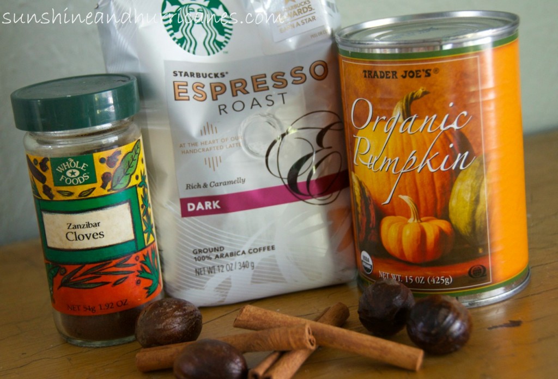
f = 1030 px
Looking at this photo, what's the depth of the cinnamon stick at pixel (334, 336)?
Answer:
38.7 cm from the camera.
What's the span of the can lid at pixel (427, 32) along its longest direction?
Answer:
Roughly 7.5 cm.
wondering how long the canned pumpkin is
Answer:
around 11.5 cm
How wide must the gripper open to fit around the glass spice jar?
Answer:
The glass spice jar: about 4.4 cm.
So how far away from us is the green screw-on lid at pixel (74, 102) in this picture?
Answer:
It's roughly 39.3 cm from the lens.
Determine the length of the glass spice jar.
Answer:
About 10.7 cm, I think.
